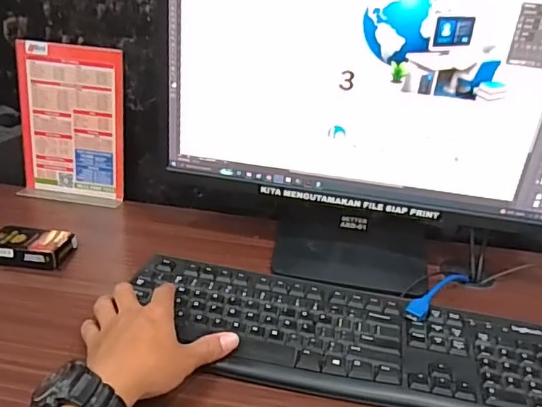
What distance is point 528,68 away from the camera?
55.6cm

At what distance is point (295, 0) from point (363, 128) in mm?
155

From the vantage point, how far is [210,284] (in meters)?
0.57

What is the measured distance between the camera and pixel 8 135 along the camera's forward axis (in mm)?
795

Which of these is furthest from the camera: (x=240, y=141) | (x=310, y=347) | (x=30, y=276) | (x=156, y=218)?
(x=156, y=218)

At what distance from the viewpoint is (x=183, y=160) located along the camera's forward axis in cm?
65.9

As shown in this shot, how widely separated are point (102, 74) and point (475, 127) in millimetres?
489

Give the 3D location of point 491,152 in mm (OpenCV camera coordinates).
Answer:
(244, -56, 593)

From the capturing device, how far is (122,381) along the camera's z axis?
0.36m

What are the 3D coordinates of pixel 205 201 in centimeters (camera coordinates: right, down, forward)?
(-10.0, -0.2, 80.0)

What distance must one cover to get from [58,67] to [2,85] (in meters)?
0.10

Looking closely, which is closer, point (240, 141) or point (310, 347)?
point (310, 347)

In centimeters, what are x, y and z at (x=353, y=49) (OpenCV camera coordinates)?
(8.8, -16.3, 57.7)

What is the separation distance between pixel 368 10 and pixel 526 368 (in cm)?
38.4

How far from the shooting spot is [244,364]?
0.47 meters

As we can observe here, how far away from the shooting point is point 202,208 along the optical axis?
800mm

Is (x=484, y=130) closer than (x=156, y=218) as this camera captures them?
Yes

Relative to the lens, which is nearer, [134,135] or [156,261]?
[156,261]

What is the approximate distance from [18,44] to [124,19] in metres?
0.16

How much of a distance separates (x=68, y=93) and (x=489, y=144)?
0.55 metres

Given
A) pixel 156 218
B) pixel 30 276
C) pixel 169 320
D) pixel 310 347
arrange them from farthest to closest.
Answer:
pixel 156 218 → pixel 30 276 → pixel 310 347 → pixel 169 320

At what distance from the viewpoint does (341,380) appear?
46.1 cm

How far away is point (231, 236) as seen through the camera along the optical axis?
71.6 centimetres
